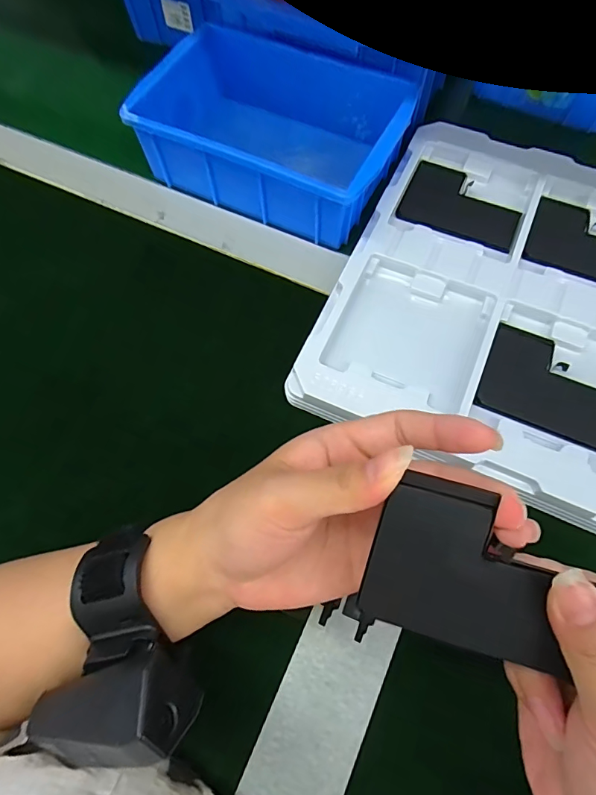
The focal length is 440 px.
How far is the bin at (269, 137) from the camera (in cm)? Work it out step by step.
Opposite edges: (139, 82), (385, 175)
Actual size ≈ 22.7 cm
Apparent size = √((385 - 139)² + (175 - 82)²) = 263 px
Distance from the camera = focal length · actual size / apparent size = 440 · 22.7 / 263 = 38.0 cm
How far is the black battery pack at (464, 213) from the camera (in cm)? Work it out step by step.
Opposite edges: (405, 190), (518, 226)
Actual size ≈ 9.6 cm
Apparent size = √((518 - 405)² + (226 - 190)²) = 119 px
Distance from the camera = focal length · actual size / apparent size = 440 · 9.6 / 119 = 35.5 cm
